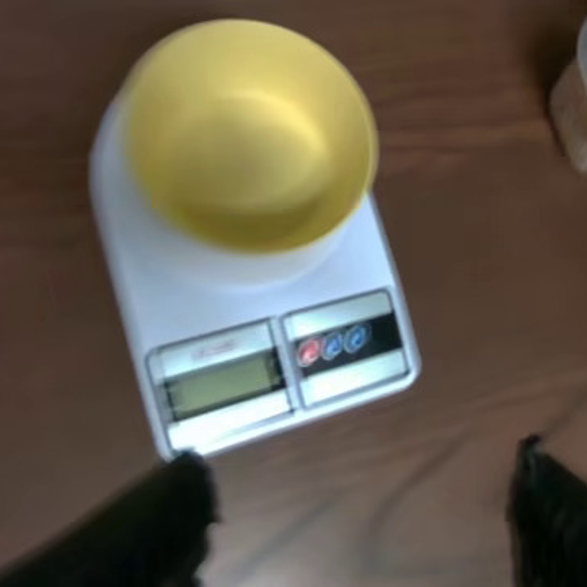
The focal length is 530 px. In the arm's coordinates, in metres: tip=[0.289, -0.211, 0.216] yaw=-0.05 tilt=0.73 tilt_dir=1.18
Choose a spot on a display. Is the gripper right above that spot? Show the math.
Display: pixel (214, 388)
Spot straight below the gripper: (250, 433)
Error right in the image ≈ -0.021 m
Error up in the image ≈ 0.024 m
Image right, in the arm's axes = (cos(yaw), sin(yaw)) = (cos(-0.05), sin(-0.05)) = (0.999, -0.050)
Image up, in the arm's axes = (-sin(yaw), cos(yaw)) = (0.050, 0.999)
Move = error right × image right + error up × image up = -0.021 × (0.999, -0.050) + 0.024 × (0.050, 0.999) = (-0.020, 0.025) m
Goal = tip + move = (0.289, -0.211) + (-0.020, 0.025) = (0.269, -0.186) m
Distance to move = √((-0.020)² + 0.025²) = 0.032 m
Lined up (within 0.02 m)? 0.032 ≥ 0.02, so no
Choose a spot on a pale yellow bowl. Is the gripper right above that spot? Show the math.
Pale yellow bowl: pixel (250, 123)
Spot straight below the gripper: (250, 433)
Error right in the image ≈ -0.013 m
Error up in the image ≈ 0.166 m
Image right, in the arm's axes = (cos(yaw), sin(yaw)) = (cos(-0.05), sin(-0.05)) = (0.999, -0.050)
Image up, in the arm's axes = (-sin(yaw), cos(yaw)) = (0.050, 0.999)
Move = error right × image right + error up × image up = -0.013 × (0.999, -0.050) + 0.166 × (0.050, 0.999) = (-0.005, 0.166) m
Goal = tip + move = (0.289, -0.211) + (-0.005, 0.166) = (0.284, -0.045) m
Distance to move = √((-0.005)² + 0.166²) = 0.166 m
Lined up (within 0.02 m)? 0.166 ≥ 0.02, so no
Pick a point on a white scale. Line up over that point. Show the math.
White scale: pixel (271, 335)
Spot straight below the gripper: (250, 433)
Error right in the image ≈ 0.007 m
Error up in the image ≈ 0.053 m
Image right, in the arm's axes = (cos(yaw), sin(yaw)) = (cos(-0.05), sin(-0.05)) = (0.999, -0.050)
Image up, in the arm's axes = (-sin(yaw), cos(yaw)) = (0.050, 0.999)
Move = error right × image right + error up × image up = 0.007 × (0.999, -0.050) + 0.053 × (0.050, 0.999) = (0.010, 0.053) m
Goal = tip + move = (0.289, -0.211) + (0.010, 0.053) = (0.299, -0.158) m
Distance to move = √(0.010² + 0.053²) = 0.054 m
Already lined up (within 0.02 m)? 0.054 ≥ 0.02, so no
